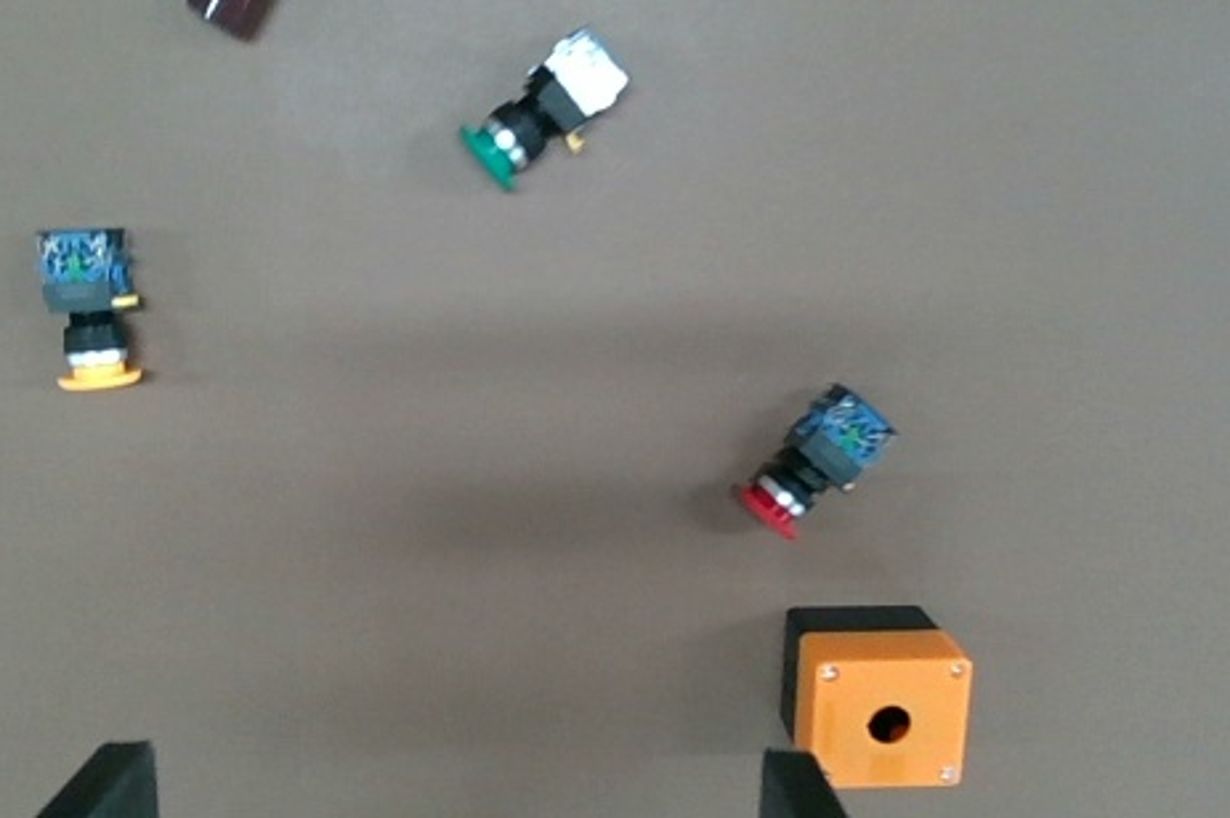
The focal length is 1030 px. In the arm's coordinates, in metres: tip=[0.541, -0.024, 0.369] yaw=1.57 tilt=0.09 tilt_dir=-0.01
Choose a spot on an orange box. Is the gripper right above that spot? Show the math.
Orange box: pixel (875, 678)
Spot straight below the gripper: (507, 363)
Gap right in the picture: about 0.180 m
Gap up in the picture: about -0.151 m
Picture right, in the arm's axes = (cos(yaw), sin(yaw)) = (cos(1.57), sin(1.57)) = (0.001, 1.000)
Picture up, in the arm's axes = (-sin(yaw), cos(yaw)) = (-1.000, 0.001)
Move = gap right * picture right + gap up * picture up = 0.180 * (0.001, 1.000) + (-0.151) * (-1.000, 0.001) = (0.151, 0.180) m
Goal = tip + move = (0.541, -0.024) + (0.151, 0.180) = (0.692, 0.156) m
Length of the move = sqrt(0.151^2 + 0.180^2) = 0.235 m
Lined up (within 0.02 m)? 0.235 >= 0.02, so no
